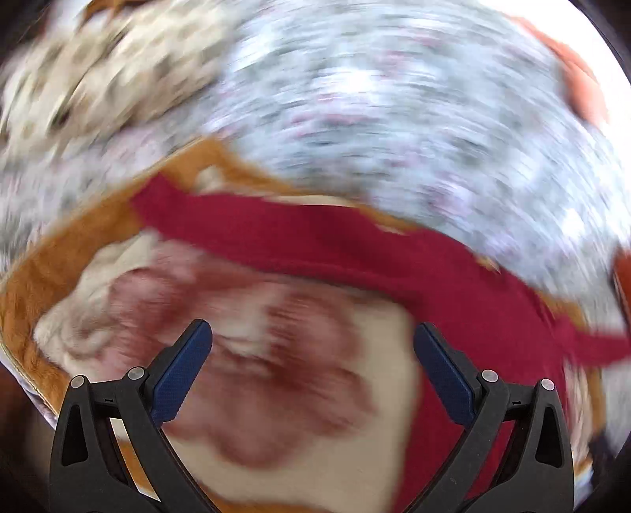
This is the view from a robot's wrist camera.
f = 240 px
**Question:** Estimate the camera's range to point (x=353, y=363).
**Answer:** 21.7 centimetres

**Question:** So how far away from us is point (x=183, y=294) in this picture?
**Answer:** 22.7 centimetres

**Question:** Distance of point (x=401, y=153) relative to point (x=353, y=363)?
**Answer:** 34.1 centimetres

